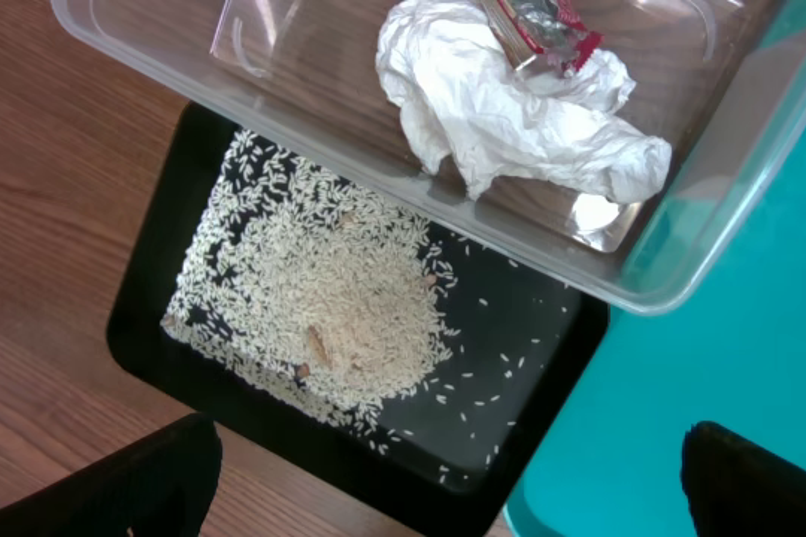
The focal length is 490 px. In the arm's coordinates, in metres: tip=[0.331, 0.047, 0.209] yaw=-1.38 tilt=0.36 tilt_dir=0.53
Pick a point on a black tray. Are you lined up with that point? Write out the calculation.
Black tray: pixel (454, 507)
Spot straight below the gripper: (494, 283)
Offset right in the image ≈ -0.023 m
Offset up in the image ≈ -0.151 m
Image right, in the arm's axes = (cos(yaw), sin(yaw)) = (cos(-1.38), sin(-1.38)) = (0.190, -0.982)
Image up, in the arm's axes = (-sin(yaw), cos(yaw)) = (0.982, 0.190)
Move = offset right × image right + offset up × image up = -0.023 × (0.190, -0.982) + (-0.151) × (0.982, 0.190) = (-0.153, -0.006) m
New position = tip + move = (0.331, 0.047) + (-0.153, -0.006) = (0.178, 0.041) m
Distance to move = √((-0.153)² + (-0.006)²) = 0.153 m
Lined up (within 0.02 m)? 0.153 ≥ 0.02, so no
